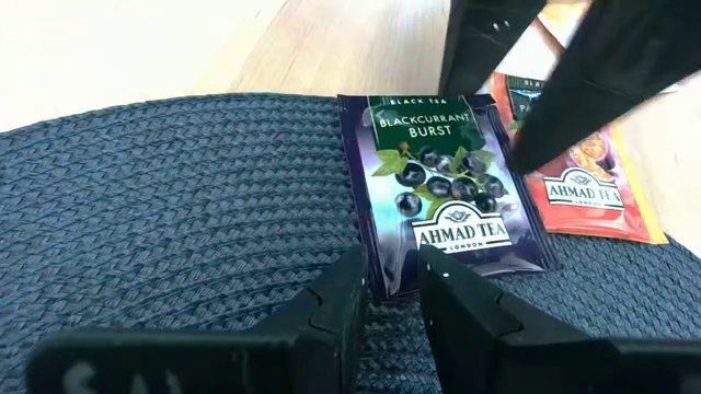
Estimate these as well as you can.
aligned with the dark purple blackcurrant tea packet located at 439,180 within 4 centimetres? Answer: Yes.
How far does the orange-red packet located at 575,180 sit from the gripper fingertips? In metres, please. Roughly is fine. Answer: 0.09 metres.
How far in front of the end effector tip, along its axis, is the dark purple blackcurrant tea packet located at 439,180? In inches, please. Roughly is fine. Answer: 1 inch.
